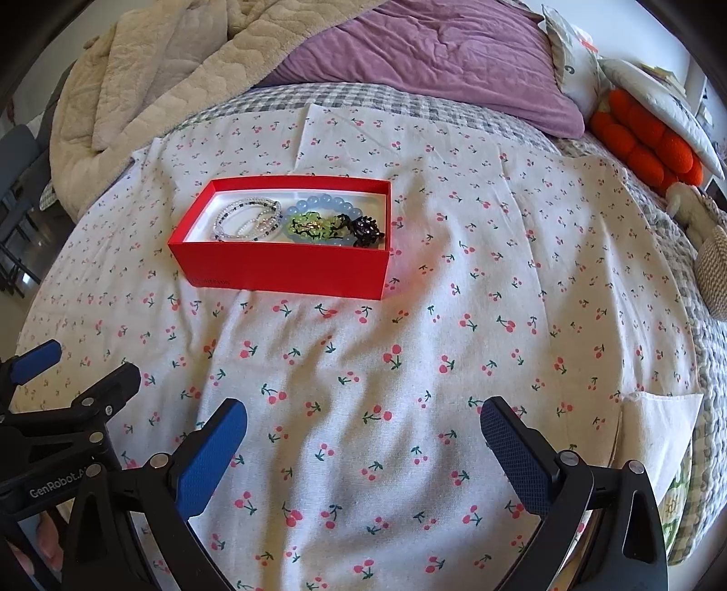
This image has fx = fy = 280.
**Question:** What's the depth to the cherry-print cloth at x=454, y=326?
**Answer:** about 21.7 centimeters

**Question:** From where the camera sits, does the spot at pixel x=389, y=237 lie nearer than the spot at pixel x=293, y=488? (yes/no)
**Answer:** no

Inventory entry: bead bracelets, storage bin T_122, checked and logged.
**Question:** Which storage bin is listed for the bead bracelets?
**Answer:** Bin T_122

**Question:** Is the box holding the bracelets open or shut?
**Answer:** The box is open at the top.

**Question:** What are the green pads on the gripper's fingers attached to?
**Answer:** The pads are blue, not green, and they are attached to black gripper fingers.

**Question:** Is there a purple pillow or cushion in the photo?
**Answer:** Yes, there is.

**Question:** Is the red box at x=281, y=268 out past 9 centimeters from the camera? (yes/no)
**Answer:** yes

